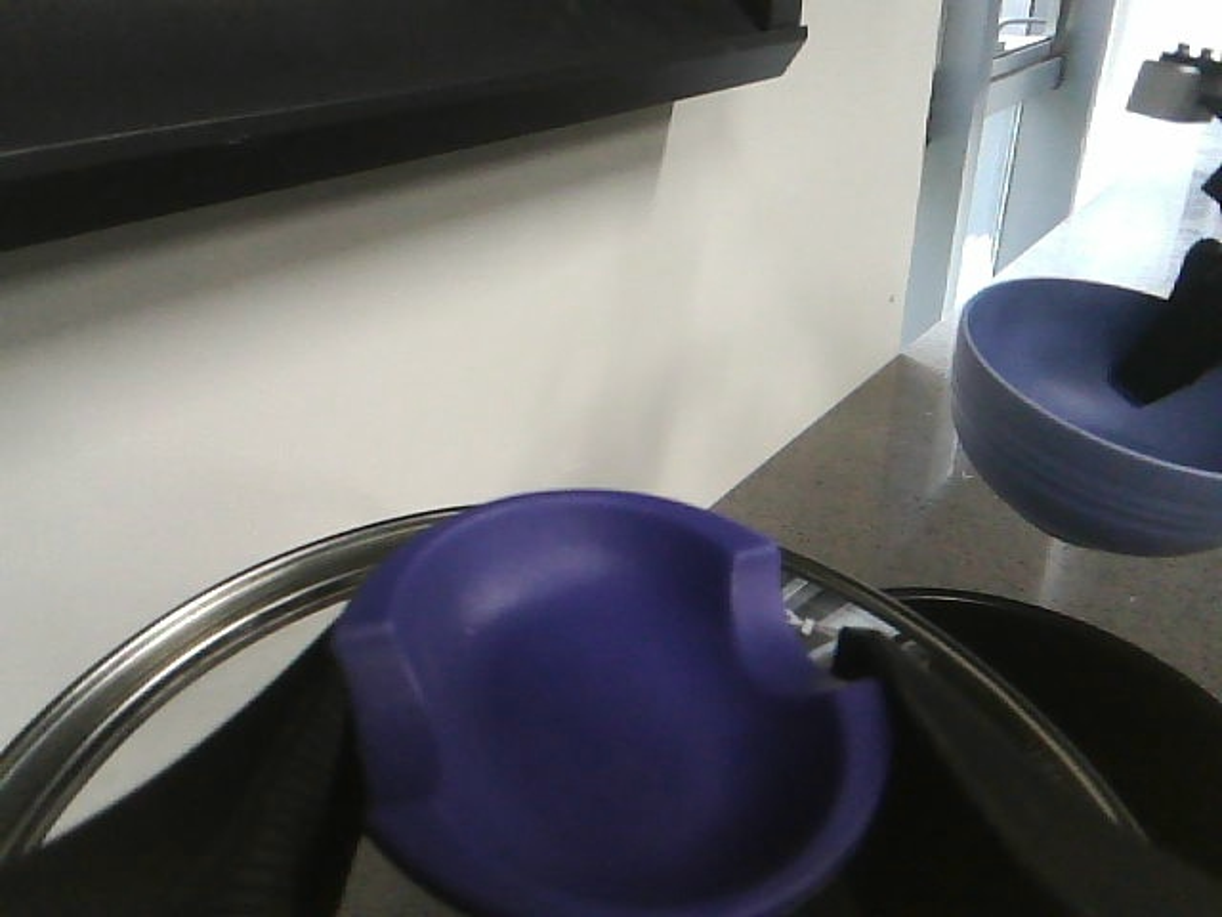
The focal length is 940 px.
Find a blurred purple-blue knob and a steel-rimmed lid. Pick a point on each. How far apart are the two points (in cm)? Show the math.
Blurred purple-blue knob: pixel (611, 698), depth ≈ 9.9 cm
Steel-rimmed lid: pixel (172, 640), depth ≈ 16.5 cm
Difference across the image ≈ 7.7 cm
Depth difference = 16.5 - 9.9 = 6.6 cm
Total distance = √(difference across the image² + depth difference²) = √(7.7² + 6.6²) = 10.1 cm
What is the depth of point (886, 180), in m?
0.767
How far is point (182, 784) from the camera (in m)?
0.078
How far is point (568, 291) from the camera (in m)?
0.477
